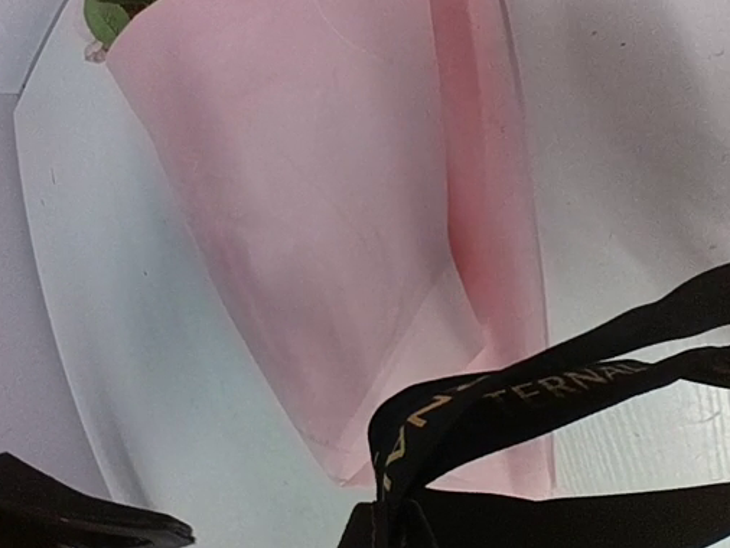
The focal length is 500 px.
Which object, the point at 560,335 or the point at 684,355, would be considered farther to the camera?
the point at 560,335

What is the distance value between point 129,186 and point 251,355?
0.675 ft

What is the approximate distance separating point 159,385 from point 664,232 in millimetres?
426

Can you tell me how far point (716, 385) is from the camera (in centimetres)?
16.9

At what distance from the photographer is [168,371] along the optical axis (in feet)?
1.374

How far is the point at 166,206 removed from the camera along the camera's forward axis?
37.7cm

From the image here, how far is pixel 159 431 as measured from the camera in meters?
0.456

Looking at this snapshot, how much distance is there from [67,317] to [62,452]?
0.207 meters

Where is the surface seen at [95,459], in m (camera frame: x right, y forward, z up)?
(-0.402, 0.632, -0.274)

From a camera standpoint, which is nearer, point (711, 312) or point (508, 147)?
point (711, 312)

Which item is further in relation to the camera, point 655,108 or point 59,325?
point 59,325

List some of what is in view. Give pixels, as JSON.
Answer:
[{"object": "ribbon", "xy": [585, 387]}]

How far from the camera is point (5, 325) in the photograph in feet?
1.933

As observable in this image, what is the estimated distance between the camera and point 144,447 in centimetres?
48.8

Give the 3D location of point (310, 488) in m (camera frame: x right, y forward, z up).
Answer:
(-0.039, 0.330, -0.152)

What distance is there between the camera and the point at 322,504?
32.6 cm

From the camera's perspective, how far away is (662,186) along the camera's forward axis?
0.175m

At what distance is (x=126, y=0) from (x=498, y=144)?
284 mm
